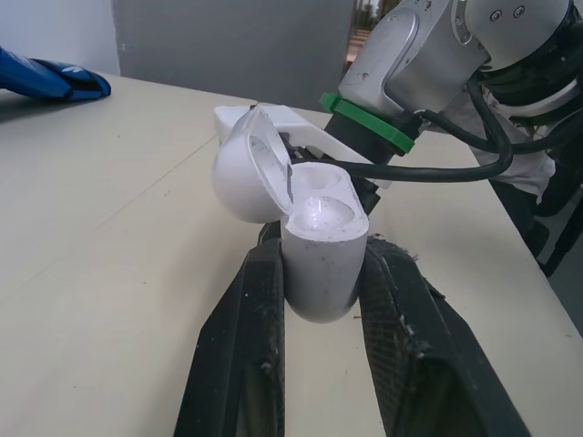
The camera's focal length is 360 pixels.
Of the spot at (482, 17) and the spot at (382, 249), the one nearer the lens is the spot at (382, 249).
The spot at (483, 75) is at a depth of 216 mm.
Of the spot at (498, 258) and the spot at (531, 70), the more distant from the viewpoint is the spot at (498, 258).
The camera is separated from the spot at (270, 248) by 84 mm.
